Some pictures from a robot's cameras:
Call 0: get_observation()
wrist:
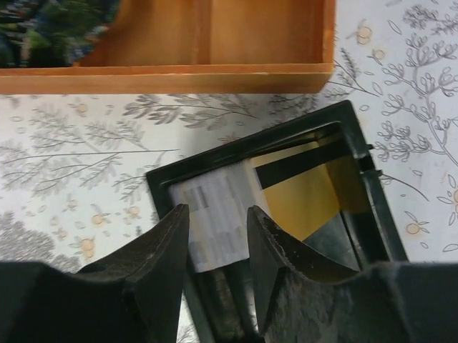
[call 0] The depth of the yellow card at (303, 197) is 20.0 cm.
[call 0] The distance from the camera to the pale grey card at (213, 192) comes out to 17.3 cm.
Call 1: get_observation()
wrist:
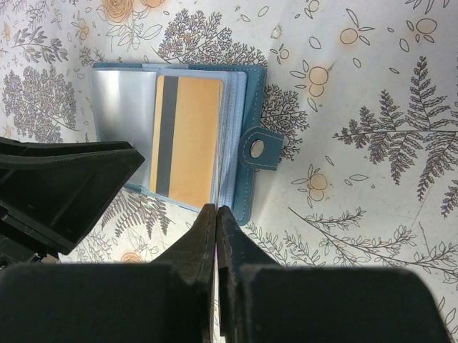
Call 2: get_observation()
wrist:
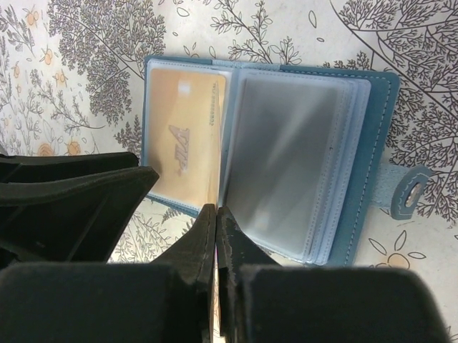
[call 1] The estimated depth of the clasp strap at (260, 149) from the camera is 18.7 cm.
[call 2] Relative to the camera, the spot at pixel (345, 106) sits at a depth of 14.7 cm.
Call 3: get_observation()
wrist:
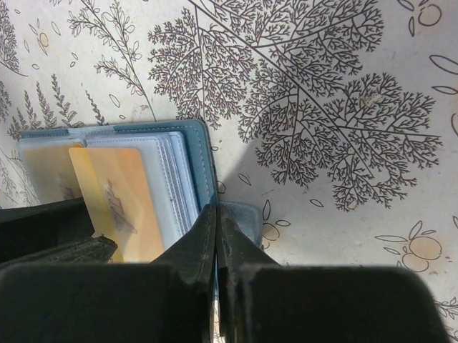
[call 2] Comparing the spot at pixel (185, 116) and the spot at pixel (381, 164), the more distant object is the spot at pixel (185, 116).
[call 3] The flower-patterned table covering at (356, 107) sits 10.7 cm from the camera.
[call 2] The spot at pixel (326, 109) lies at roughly 15.1 cm from the camera.
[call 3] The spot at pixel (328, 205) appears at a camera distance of 12.5 cm.
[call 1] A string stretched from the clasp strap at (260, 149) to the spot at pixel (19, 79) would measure 31.4 cm.
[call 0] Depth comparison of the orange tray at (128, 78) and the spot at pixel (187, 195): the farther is the orange tray at (128, 78).
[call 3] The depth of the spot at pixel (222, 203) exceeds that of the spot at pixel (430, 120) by 5.3 cm.
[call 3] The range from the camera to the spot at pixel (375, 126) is 10.6 cm.
